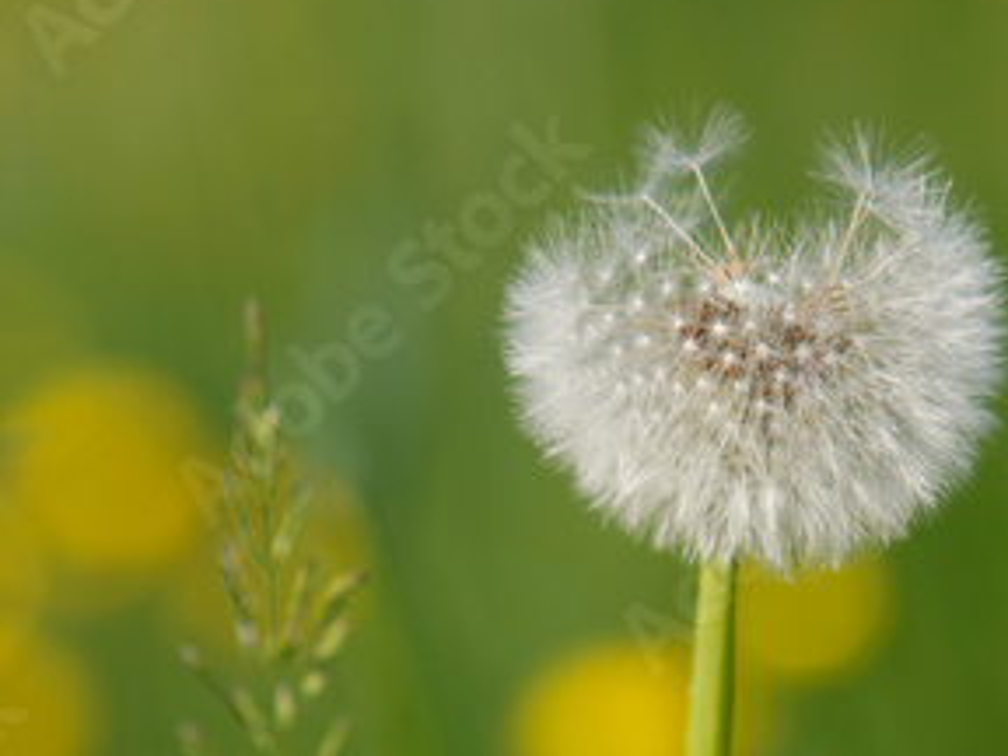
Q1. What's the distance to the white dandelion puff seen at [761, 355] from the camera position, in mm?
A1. 267 mm

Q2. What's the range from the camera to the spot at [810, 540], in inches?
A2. 10.5 in

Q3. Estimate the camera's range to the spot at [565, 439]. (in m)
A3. 0.276 m

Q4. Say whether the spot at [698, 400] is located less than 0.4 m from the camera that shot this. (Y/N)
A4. Y

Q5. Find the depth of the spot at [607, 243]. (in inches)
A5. 11.6 in

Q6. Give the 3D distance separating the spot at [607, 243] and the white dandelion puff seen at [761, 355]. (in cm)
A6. 3.2 cm

